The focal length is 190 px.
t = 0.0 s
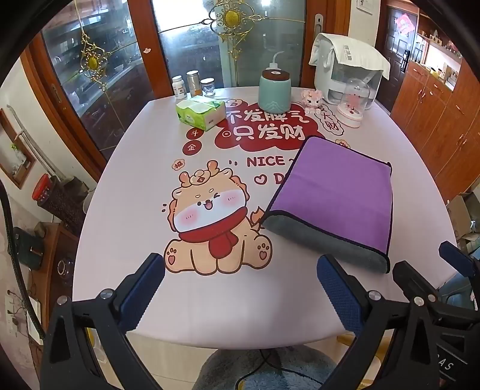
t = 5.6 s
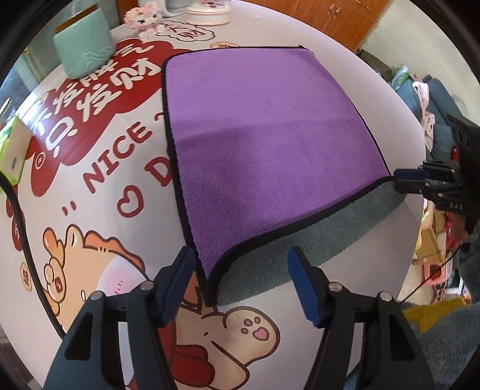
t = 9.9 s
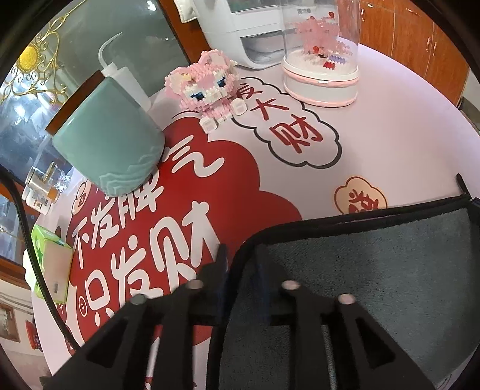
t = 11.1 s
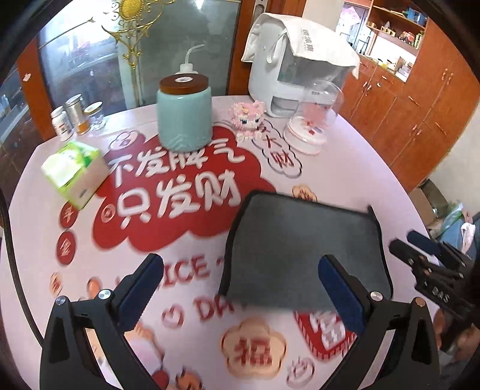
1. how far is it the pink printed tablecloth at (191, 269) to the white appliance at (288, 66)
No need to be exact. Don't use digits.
forty-six centimetres
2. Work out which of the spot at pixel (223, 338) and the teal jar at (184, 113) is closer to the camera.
the spot at pixel (223, 338)
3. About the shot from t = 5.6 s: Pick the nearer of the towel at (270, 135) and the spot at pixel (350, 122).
the towel at (270, 135)
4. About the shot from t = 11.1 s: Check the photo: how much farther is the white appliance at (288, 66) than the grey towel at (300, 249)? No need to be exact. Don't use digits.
seven centimetres
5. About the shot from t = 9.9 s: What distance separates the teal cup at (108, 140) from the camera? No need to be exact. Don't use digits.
fourteen centimetres
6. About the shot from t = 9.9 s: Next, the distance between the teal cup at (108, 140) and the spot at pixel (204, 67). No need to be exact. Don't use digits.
twelve centimetres
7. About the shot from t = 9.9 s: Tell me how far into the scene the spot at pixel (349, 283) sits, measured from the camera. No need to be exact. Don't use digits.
ten centimetres
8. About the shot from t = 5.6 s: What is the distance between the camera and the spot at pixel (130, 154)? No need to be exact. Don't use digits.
sixteen centimetres
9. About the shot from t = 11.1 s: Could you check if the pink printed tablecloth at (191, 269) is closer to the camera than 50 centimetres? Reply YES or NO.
YES
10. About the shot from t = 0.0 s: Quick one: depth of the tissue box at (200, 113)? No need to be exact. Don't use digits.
forty-eight centimetres
